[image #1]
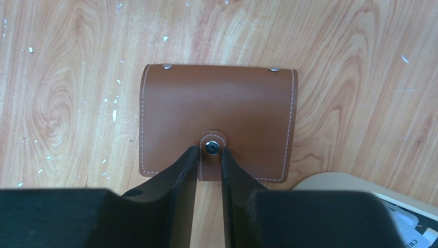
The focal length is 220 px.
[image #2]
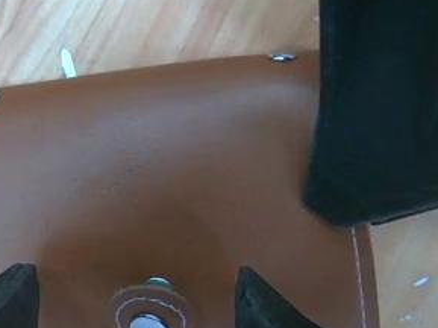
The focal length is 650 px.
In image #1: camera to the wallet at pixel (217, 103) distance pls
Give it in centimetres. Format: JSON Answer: {"result_cm": 15.0}
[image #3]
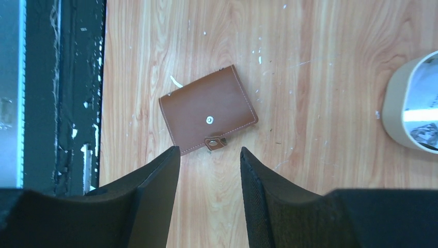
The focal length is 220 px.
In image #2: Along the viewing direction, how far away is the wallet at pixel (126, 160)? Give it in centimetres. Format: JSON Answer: {"result_cm": 15.0}
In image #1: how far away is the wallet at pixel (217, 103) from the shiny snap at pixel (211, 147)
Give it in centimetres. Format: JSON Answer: {"result_cm": 3.0}
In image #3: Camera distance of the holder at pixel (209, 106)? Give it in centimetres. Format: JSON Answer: {"result_cm": 26.3}
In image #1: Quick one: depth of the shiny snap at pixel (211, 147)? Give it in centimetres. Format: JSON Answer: {"result_cm": 15.0}
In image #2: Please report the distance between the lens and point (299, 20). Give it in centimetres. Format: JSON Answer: {"result_cm": 17.0}
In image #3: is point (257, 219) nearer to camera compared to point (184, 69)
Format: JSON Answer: {"result": true}
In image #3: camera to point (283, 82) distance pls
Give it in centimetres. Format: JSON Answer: {"result_cm": 27.2}
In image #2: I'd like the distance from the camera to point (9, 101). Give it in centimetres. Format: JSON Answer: {"result_cm": 15.2}
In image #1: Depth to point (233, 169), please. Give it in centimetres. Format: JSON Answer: {"result_cm": 10.2}
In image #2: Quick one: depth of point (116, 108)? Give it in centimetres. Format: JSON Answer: {"result_cm": 15.0}
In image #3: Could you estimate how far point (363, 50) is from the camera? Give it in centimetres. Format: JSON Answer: {"result_cm": 25.9}
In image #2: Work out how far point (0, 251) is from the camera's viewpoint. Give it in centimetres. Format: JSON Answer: {"result_cm": 15.0}
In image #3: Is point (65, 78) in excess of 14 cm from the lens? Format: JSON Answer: {"result": true}
